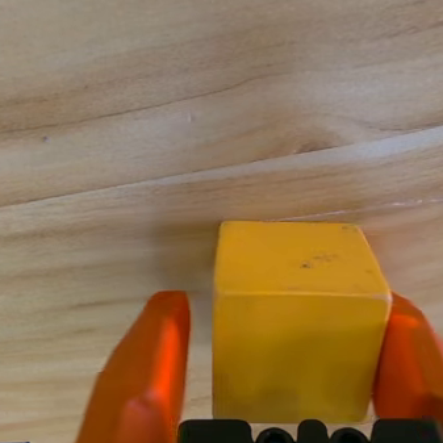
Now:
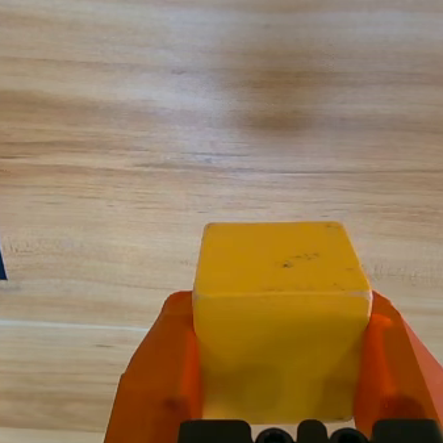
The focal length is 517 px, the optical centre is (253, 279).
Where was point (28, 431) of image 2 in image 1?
out of view
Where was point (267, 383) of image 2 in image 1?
moved
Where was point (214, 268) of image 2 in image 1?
moved
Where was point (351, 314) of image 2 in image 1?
moved
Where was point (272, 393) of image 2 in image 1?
moved
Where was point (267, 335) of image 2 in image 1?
moved
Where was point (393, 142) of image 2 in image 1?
out of view
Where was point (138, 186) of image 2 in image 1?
out of view
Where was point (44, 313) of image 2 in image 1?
out of view
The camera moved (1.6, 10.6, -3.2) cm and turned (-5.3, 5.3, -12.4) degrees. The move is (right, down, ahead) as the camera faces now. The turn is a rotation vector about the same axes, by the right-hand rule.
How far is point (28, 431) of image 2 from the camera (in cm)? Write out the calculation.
Same point in image 1: out of view, so can't triangulate
Depth ≈ 34.0 cm
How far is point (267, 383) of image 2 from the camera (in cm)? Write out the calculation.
Same point in image 1: it moved, so can't triangulate
Depth ≈ 13.0 cm
